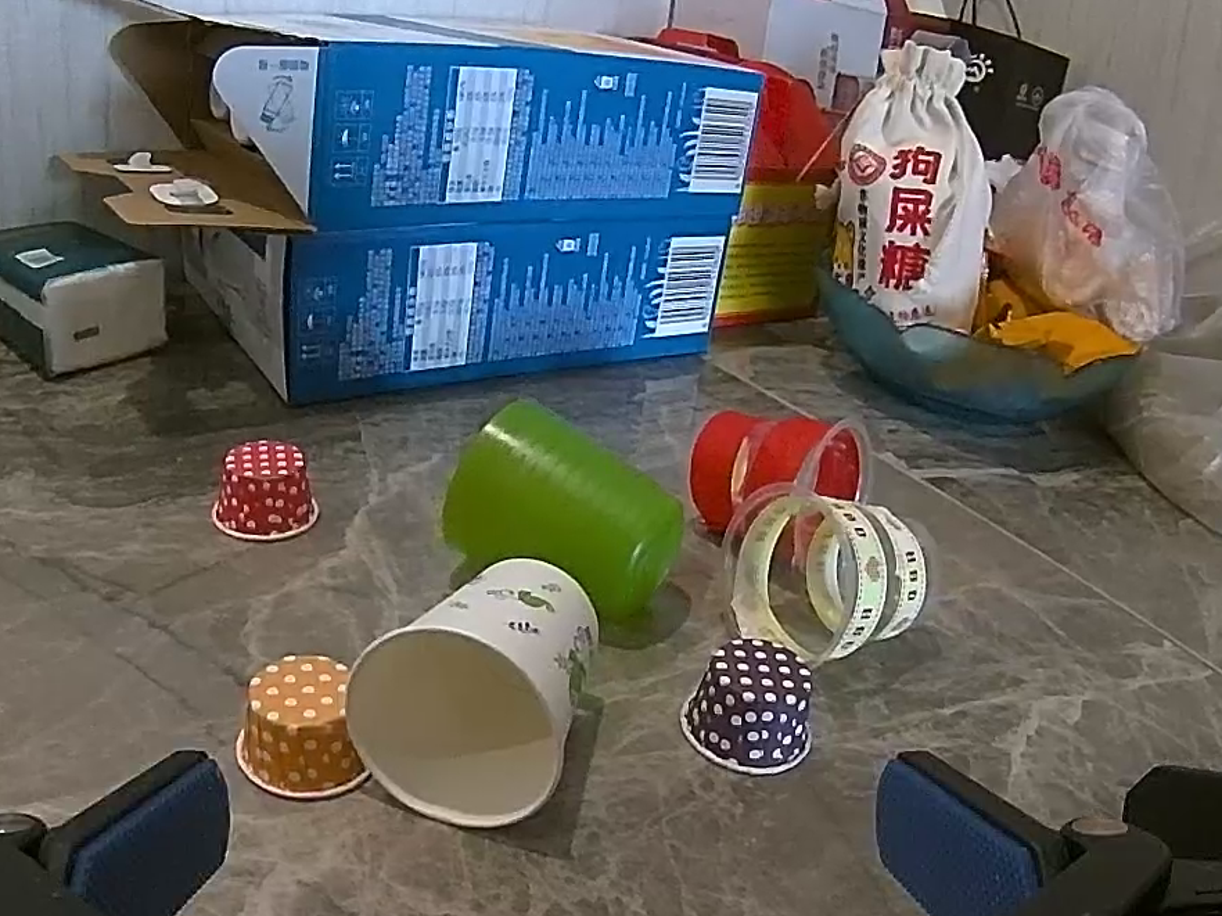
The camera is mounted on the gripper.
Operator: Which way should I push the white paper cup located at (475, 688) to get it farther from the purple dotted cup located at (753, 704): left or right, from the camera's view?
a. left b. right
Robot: a.
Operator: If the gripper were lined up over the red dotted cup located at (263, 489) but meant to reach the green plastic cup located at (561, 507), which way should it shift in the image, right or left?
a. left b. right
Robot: b.
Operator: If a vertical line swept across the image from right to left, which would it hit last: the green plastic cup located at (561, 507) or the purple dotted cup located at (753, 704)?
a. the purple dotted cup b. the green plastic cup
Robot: b.
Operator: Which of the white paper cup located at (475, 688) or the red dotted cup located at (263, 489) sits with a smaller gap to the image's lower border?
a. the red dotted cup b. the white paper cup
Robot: b.
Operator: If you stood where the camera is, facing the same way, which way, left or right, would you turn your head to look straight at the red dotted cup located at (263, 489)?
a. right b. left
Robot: b.
